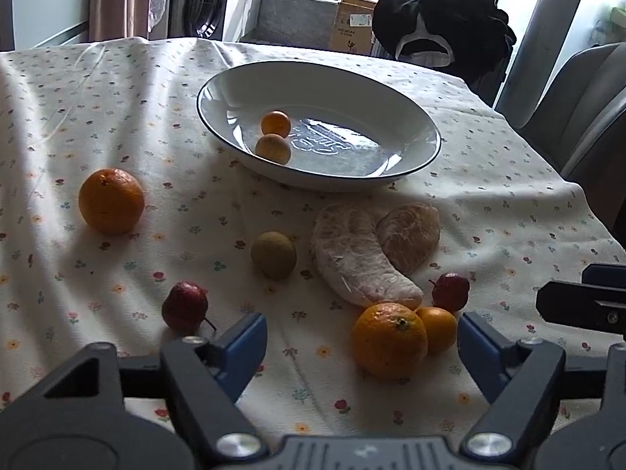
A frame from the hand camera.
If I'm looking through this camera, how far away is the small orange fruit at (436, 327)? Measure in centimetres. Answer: 22.9 cm
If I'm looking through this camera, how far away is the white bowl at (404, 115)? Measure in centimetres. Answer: 40.4 cm
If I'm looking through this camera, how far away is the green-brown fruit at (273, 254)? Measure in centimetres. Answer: 24.2 cm
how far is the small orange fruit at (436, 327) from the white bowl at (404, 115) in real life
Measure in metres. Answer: 0.237 m
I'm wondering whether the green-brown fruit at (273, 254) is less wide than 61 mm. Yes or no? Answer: yes
